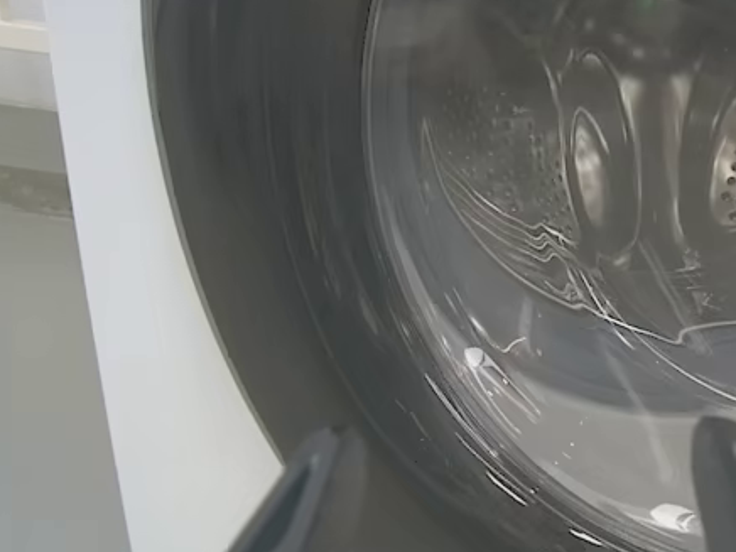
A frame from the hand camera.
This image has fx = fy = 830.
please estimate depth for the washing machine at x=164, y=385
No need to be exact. 19 inches.
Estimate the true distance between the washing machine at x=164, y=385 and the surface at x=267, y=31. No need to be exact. 8 inches.
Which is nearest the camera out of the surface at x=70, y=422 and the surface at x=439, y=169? The surface at x=439, y=169.
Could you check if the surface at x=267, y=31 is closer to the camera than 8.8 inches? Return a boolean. False
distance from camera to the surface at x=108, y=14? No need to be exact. 15 inches.
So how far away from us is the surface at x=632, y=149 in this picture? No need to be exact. 16 inches.
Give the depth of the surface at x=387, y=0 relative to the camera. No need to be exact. 14 inches.
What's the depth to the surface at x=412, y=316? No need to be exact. 16 inches.
